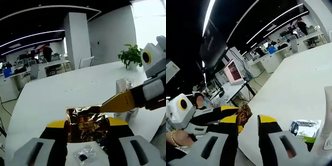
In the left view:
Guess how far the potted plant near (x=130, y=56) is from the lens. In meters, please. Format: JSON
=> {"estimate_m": 0.861}
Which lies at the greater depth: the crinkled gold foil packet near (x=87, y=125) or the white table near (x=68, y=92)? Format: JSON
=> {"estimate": "white table"}
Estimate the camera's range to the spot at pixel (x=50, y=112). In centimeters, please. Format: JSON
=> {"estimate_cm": 42.1}
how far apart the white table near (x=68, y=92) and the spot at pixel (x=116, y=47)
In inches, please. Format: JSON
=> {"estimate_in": 109.5}
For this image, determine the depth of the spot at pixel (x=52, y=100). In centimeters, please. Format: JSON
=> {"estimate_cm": 53.4}
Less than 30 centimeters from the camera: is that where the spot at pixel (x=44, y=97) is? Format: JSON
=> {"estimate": false}
